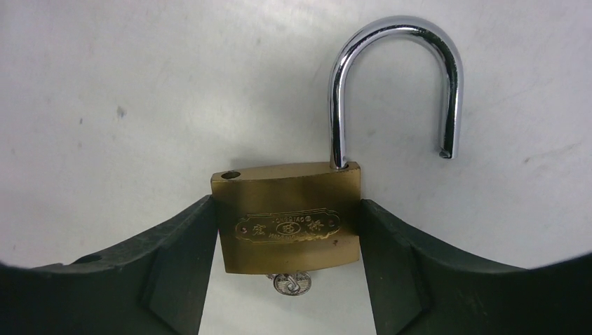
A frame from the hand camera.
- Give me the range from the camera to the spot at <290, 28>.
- In camera coordinates, the spot at <290, 28> has a depth of 5.0 in.
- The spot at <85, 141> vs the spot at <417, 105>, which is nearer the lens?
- Checking the spot at <85, 141> against the spot at <417, 105>, the one with less depth is the spot at <417, 105>.
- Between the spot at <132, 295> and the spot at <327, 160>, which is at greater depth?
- Between the spot at <132, 295> and the spot at <327, 160>, the one lying at greater depth is the spot at <327, 160>.
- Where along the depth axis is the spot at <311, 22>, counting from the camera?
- The distance from the camera to the spot at <311, 22> comes out to 4.9 in.
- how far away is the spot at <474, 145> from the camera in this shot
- From the viewpoint of this photo, the spot at <474, 145> is 5.4 in away.
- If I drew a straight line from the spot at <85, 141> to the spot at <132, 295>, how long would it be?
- The estimated distance from the spot at <132, 295> to the spot at <85, 141> is 4.7 in.
